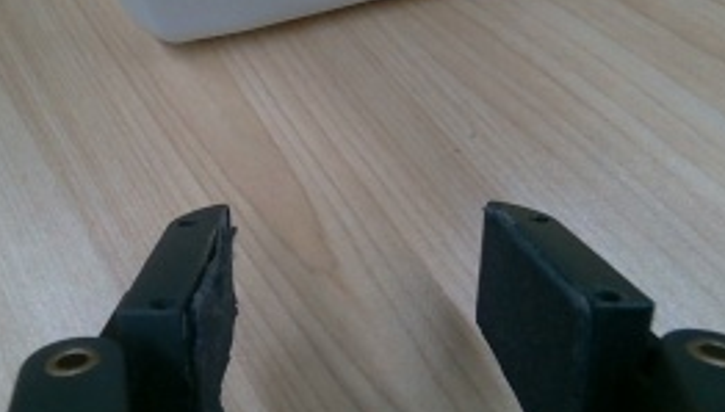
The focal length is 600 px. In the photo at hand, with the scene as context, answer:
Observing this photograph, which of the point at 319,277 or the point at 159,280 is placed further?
the point at 319,277

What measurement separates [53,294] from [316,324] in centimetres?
5.7

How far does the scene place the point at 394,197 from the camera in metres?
0.13

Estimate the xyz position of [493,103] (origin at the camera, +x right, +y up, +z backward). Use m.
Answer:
(0.030, 0.023, -0.141)

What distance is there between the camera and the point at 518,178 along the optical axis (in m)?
0.13

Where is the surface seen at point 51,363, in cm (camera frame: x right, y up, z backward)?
(-3.4, -1.7, -6.3)

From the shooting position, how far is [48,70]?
0.493 feet

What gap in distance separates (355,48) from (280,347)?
0.08 metres

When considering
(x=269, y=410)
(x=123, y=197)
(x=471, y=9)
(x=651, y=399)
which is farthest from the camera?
(x=471, y=9)

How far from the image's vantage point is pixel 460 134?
137 mm

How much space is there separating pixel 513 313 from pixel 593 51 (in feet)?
0.28

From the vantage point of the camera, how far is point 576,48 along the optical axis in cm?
14.7

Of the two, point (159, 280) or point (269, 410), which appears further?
point (269, 410)

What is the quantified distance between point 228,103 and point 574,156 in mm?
80

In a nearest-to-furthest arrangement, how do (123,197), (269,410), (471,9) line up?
1. (269,410)
2. (123,197)
3. (471,9)

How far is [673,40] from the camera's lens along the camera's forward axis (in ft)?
0.48

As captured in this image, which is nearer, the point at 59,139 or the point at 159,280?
the point at 159,280

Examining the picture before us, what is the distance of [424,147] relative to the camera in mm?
136

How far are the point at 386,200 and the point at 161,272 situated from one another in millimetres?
63

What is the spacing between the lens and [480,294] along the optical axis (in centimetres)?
11.5

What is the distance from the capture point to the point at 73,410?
0.185 feet

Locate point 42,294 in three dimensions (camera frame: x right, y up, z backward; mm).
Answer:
(-69, -19, -123)

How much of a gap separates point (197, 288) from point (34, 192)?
0.276 ft
